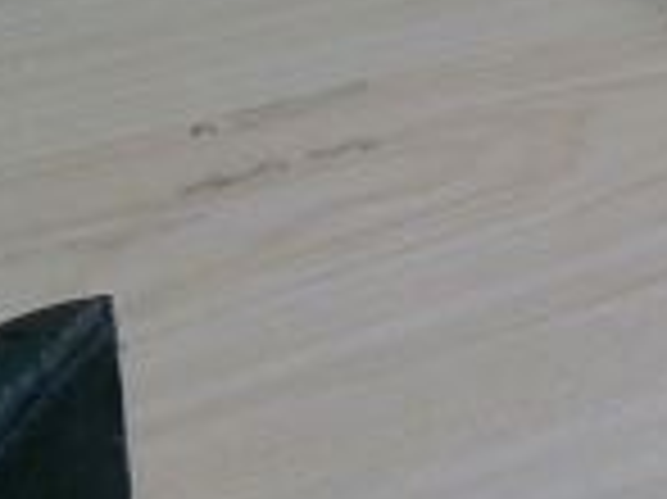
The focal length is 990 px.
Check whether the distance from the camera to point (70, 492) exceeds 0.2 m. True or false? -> false
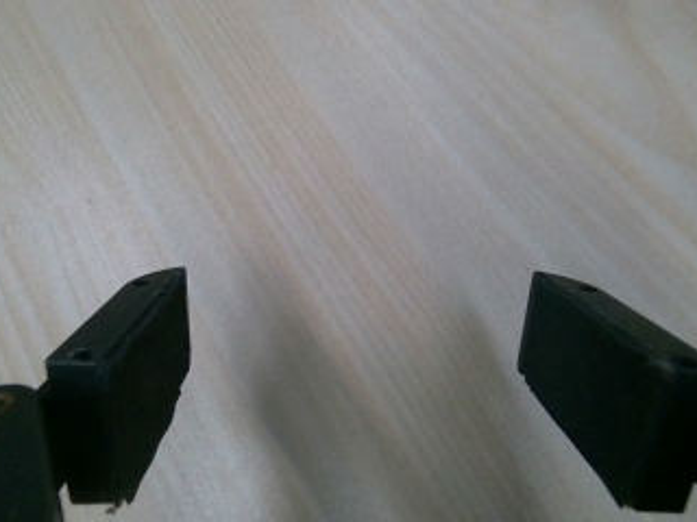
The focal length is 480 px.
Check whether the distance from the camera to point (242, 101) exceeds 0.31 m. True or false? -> false
